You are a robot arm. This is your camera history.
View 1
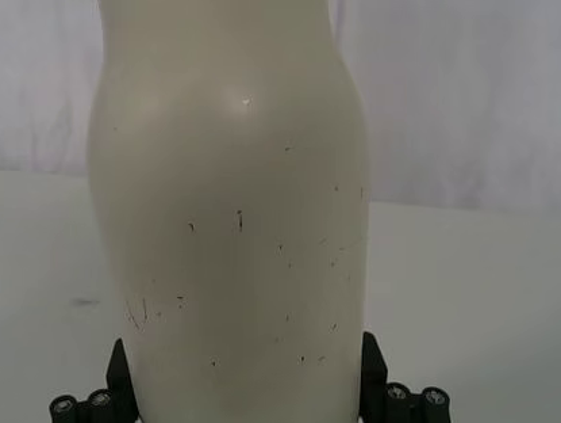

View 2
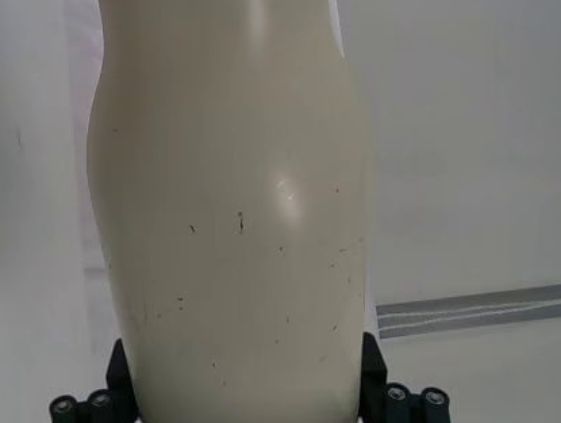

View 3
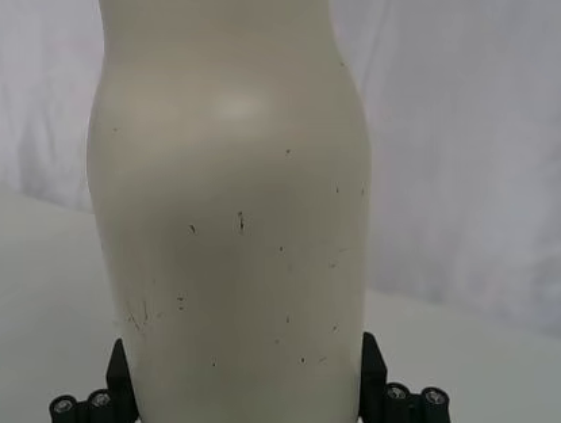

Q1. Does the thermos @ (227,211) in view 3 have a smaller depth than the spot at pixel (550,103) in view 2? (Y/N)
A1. Y

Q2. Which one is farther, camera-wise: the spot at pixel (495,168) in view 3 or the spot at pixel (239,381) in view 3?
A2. The spot at pixel (495,168) in view 3

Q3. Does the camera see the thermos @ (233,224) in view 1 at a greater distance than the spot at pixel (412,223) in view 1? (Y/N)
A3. N

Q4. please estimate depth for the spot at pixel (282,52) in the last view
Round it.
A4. ~10 cm

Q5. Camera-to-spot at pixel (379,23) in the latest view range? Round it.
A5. ~50 cm

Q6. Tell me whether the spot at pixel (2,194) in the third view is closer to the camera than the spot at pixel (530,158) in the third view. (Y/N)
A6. N

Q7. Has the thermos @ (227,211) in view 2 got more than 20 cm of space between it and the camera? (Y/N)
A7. N

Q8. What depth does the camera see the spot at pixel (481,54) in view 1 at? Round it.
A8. ~41 cm

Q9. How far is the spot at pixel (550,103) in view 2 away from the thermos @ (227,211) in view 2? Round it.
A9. ~80 cm

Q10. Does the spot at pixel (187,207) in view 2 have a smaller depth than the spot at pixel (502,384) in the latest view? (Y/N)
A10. Y

